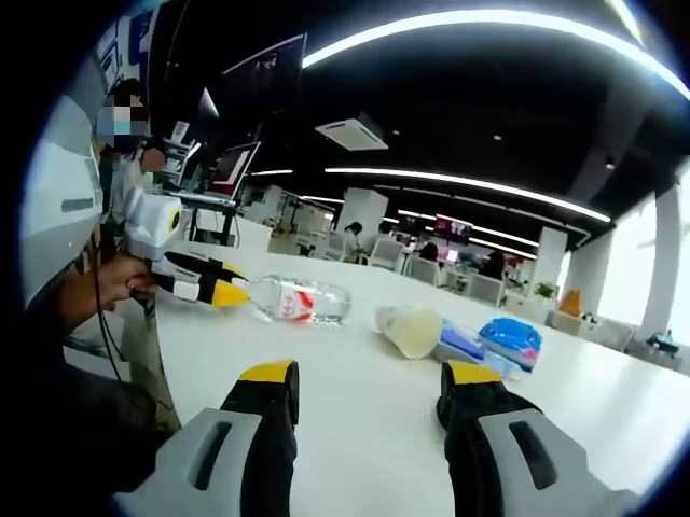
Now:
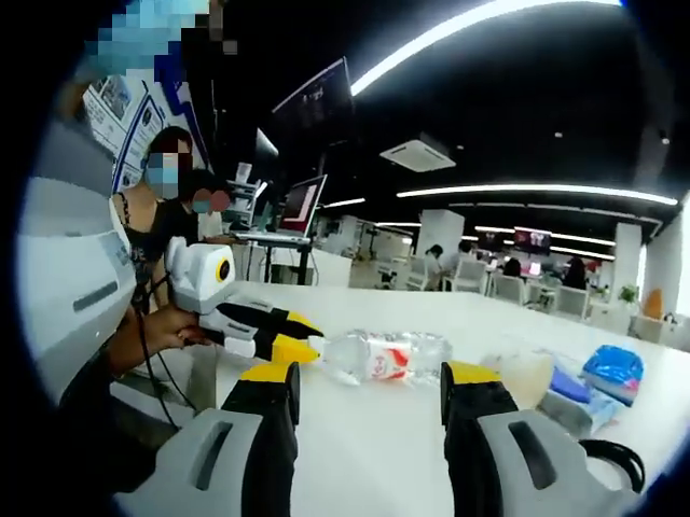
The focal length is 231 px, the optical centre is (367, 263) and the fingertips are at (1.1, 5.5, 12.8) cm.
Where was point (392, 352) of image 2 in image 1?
[300, 294]
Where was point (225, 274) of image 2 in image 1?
[175, 224]
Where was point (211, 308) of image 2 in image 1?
[161, 255]
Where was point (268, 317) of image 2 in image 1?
[207, 265]
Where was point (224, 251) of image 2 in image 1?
[177, 202]
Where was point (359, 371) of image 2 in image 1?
[272, 309]
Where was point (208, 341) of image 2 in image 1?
[154, 289]
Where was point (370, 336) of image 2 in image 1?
[282, 280]
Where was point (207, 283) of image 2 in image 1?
[163, 231]
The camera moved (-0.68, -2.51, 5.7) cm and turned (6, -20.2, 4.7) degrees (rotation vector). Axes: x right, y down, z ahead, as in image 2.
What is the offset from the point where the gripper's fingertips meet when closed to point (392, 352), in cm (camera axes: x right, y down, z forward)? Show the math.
Match in image 1: (300, 294)
Lens distortion: too large to triangulate
Depth by eye ≈ 24.7 cm
Right of the camera ≈ 2.9 cm
Down from the camera ≈ 10.2 cm
Offset = (right, down, depth) − fingertips = (2.9, 10.2, 24.7) − (1.1, 5.5, 12.8) = (1.8, 4.7, 11.9) cm
Between the fingers? no
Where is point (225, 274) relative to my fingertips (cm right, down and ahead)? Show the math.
Match in image 1: (175, 224)
Lens distortion: too large to triangulate
Depth by eye ≈ 22.1 cm
Right of the camera ≈ -15.8 cm
Down from the camera ≈ 1.2 cm
Offset = (right, down, depth) − fingertips = (-15.8, 1.2, 22.1) − (1.1, 5.5, 12.8) = (-16.9, -4.3, 9.3) cm
Between the fingers? no
